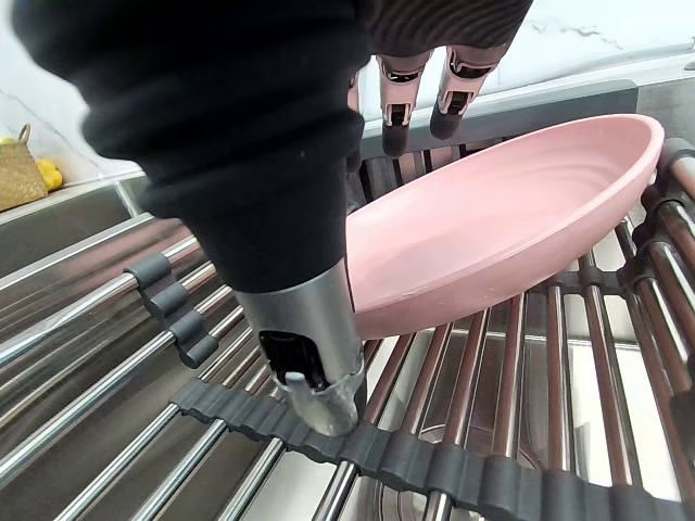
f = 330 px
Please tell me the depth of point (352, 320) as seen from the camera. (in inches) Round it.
3 in.

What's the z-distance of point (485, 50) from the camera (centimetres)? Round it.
9 cm.

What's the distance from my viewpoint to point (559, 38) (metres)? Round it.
0.31 m.

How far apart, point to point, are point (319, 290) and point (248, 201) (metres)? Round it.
0.02 m.

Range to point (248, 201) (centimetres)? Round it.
5 cm.

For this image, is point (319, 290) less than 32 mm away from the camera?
No.

